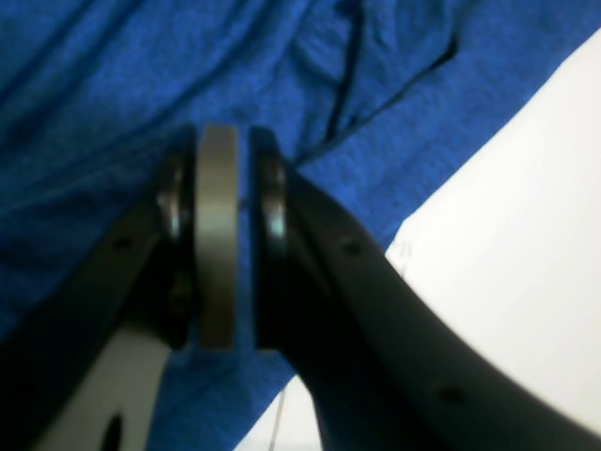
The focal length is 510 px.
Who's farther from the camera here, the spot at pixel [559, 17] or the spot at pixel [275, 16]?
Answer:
spot at pixel [559, 17]
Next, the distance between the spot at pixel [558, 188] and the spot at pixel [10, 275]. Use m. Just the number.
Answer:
0.207
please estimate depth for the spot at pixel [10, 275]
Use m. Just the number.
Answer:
0.157
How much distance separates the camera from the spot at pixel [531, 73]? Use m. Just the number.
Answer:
0.197
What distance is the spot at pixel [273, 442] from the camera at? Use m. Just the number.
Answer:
0.195
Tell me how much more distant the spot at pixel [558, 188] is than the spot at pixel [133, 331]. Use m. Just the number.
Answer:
0.144
